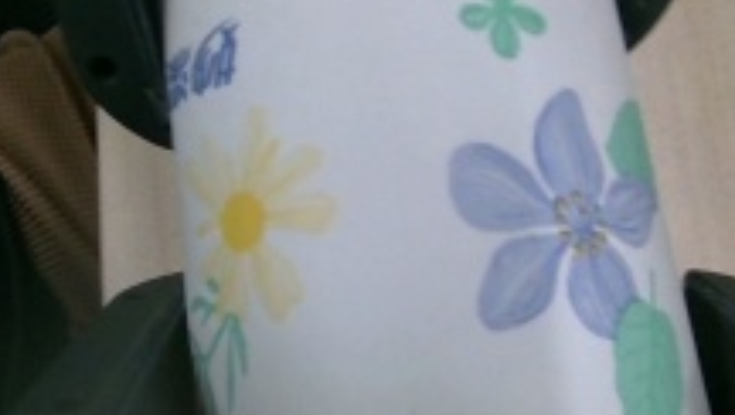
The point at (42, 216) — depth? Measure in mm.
264 millimetres
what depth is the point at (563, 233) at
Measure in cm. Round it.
6 centimetres
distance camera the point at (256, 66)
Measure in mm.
64 millimetres
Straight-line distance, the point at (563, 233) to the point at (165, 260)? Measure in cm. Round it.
12 centimetres
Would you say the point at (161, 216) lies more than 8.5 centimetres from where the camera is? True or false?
true
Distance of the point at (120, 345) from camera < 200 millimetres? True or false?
true
